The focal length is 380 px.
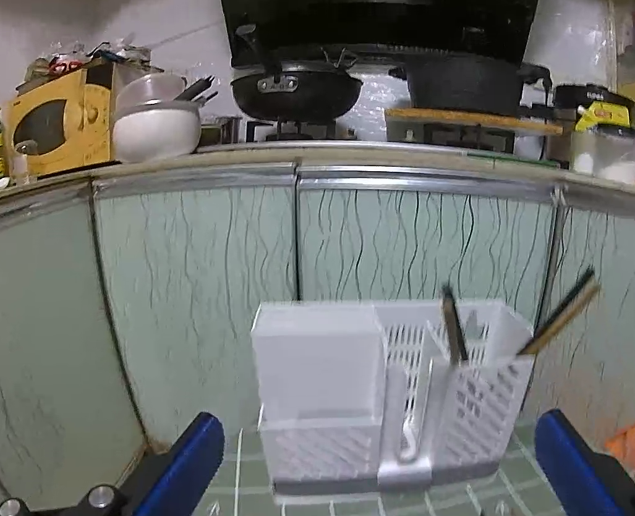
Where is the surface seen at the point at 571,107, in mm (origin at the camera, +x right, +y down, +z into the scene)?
(647, -436, 795)

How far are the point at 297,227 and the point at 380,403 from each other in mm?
409

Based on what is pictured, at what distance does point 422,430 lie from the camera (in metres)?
0.30

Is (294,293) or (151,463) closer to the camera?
(151,463)

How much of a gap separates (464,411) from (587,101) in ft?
2.98

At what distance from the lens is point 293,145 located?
0.70 meters

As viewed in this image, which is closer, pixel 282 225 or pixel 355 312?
pixel 355 312

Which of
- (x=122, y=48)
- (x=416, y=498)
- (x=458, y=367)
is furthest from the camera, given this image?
(x=122, y=48)

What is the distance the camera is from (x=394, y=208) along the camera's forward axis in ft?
2.03

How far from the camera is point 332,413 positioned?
30.5 cm

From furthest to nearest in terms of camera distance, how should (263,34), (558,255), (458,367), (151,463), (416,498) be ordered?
(263,34)
(558,255)
(416,498)
(458,367)
(151,463)

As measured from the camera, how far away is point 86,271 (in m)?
0.71

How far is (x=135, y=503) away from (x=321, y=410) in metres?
0.26

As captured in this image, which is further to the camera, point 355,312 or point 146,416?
point 146,416

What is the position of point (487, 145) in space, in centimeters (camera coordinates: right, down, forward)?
(41.1, -29.5, 85.8)

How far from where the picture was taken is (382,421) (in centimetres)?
29.2

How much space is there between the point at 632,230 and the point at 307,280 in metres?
0.62

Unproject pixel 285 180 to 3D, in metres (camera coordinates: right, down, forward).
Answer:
(-0.056, -0.132, 0.635)

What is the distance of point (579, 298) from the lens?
0.24 m

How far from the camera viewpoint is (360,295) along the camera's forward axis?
669 millimetres

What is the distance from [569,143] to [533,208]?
358 mm

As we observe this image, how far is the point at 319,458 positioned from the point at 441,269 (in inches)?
16.64

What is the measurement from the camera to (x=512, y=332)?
12.47 inches
